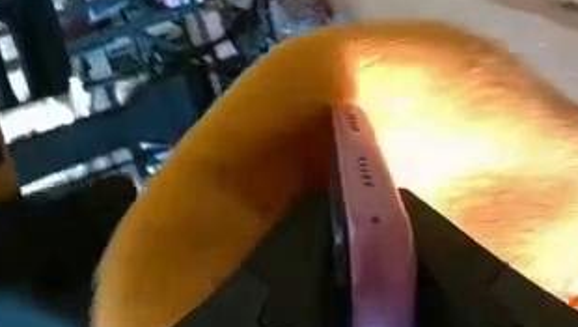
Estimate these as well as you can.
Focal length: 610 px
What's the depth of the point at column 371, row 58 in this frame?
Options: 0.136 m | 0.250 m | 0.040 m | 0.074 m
0.136 m
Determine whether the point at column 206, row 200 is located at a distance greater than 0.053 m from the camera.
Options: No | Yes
Yes
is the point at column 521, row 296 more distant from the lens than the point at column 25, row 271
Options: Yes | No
No
